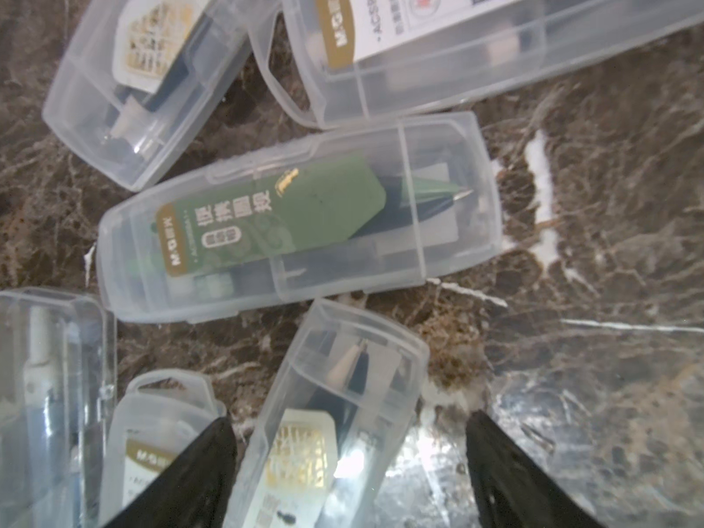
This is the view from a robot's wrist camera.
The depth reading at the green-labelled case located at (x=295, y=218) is 8.7 cm.
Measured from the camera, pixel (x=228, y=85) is 9.9 cm away.
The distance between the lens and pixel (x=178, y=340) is 11.9 cm.
